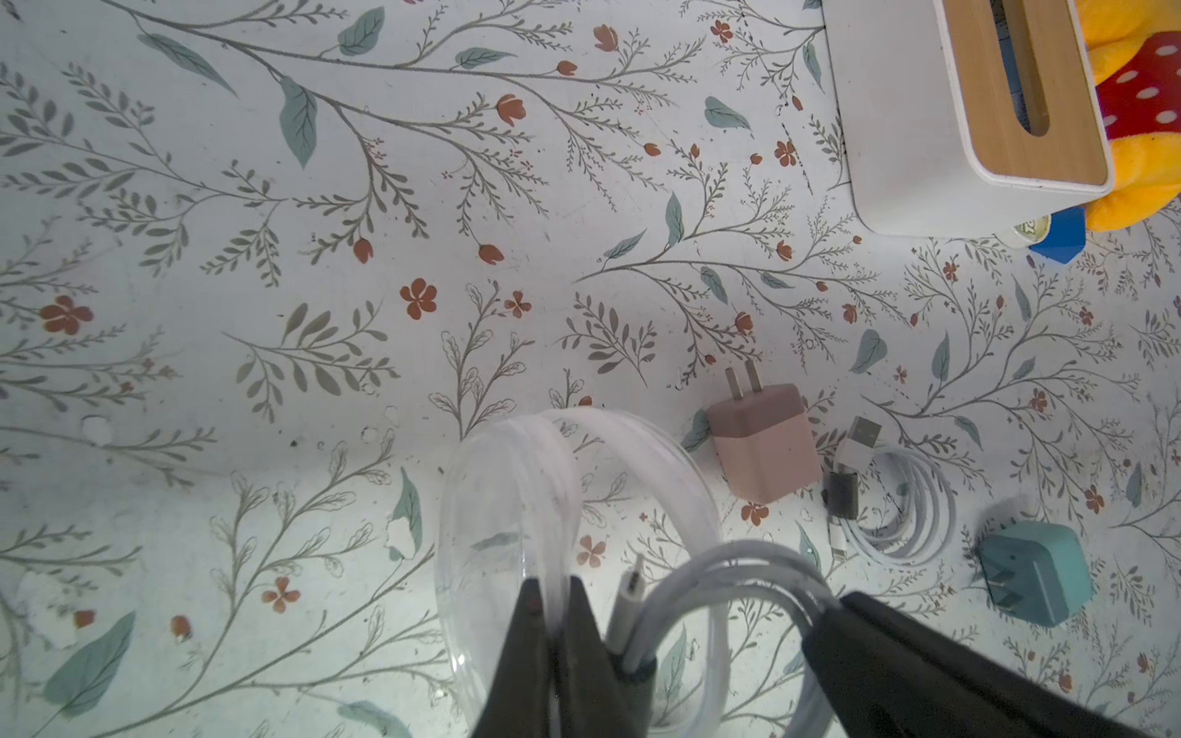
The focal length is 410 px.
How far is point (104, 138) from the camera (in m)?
0.16
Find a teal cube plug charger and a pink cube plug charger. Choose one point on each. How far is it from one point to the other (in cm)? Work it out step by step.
Teal cube plug charger: pixel (1034, 578), depth ≈ 22.6 cm
Pink cube plug charger: pixel (764, 446), depth ≈ 19.2 cm
Difference across the image ≈ 18.1 cm
Depth difference = 22.6 - 19.2 = 3.4 cm
Straight-line distance = sqrt(difference across the image^2 + depth difference^2) = sqrt(18.1^2 + 3.4^2) = 18.4 cm
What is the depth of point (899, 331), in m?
0.25
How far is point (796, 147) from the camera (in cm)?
24.7
